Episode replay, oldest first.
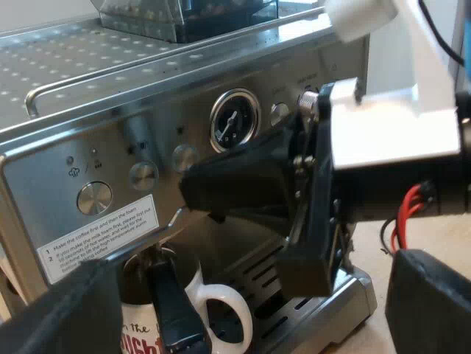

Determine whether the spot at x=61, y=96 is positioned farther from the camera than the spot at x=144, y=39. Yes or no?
no
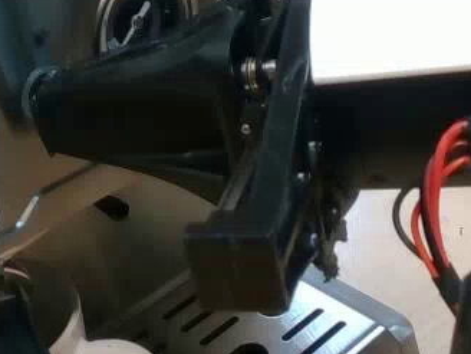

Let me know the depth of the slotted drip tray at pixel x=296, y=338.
From where the picture was taken, the slotted drip tray at pixel x=296, y=338 is about 485mm away.
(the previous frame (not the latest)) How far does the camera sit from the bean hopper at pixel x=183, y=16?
Measured from the camera, the bean hopper at pixel x=183, y=16 is 316mm away.
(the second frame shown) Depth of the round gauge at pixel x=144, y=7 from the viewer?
The round gauge at pixel x=144, y=7 has a depth from the camera of 290mm.
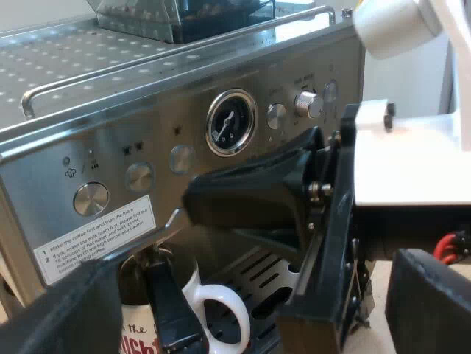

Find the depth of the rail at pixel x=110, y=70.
The rail at pixel x=110, y=70 lies at roughly 253mm from the camera.
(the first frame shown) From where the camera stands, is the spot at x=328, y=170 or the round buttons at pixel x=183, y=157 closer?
Of the spot at x=328, y=170 and the round buttons at pixel x=183, y=157, the camera is closer to the spot at x=328, y=170.
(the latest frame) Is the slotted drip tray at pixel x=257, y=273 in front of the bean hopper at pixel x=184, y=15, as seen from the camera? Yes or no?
no
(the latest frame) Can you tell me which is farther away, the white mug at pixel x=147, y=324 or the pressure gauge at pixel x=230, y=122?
Of the white mug at pixel x=147, y=324 and the pressure gauge at pixel x=230, y=122, the one farther from the camera is the white mug.
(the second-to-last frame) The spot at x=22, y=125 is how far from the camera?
The estimated depth of the spot at x=22, y=125 from the camera is 268mm.
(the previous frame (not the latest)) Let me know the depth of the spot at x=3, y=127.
Relative to the camera, the spot at x=3, y=127 sits at a depth of 262mm.
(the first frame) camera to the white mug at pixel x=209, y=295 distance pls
The white mug at pixel x=209, y=295 lies at roughly 366mm from the camera.
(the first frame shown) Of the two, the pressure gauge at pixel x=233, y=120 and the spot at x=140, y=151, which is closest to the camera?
Of the pressure gauge at pixel x=233, y=120 and the spot at x=140, y=151, the camera is closer to the spot at x=140, y=151.
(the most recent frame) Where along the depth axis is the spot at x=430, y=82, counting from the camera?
The distance from the camera to the spot at x=430, y=82 is 1098mm.
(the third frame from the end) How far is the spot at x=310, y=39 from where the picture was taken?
The camera sees the spot at x=310, y=39 at a depth of 317mm.
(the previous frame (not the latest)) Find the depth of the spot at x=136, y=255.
The distance from the camera to the spot at x=136, y=255 is 491mm.
